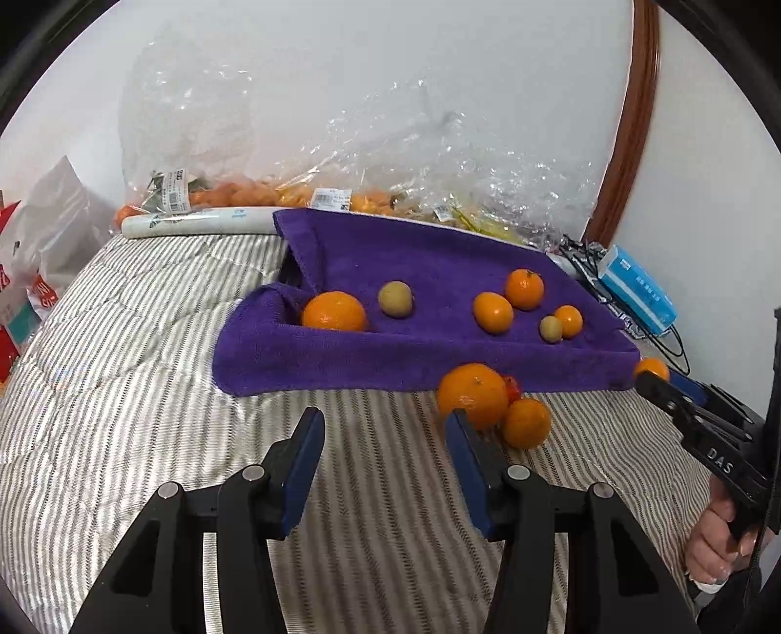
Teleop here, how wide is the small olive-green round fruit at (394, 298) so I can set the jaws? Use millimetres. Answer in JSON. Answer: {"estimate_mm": 27}
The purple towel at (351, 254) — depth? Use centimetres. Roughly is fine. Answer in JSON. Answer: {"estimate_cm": 30}
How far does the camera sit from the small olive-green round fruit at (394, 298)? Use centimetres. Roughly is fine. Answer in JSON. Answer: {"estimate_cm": 22}
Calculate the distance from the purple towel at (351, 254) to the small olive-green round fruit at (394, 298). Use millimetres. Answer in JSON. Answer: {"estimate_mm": 105}
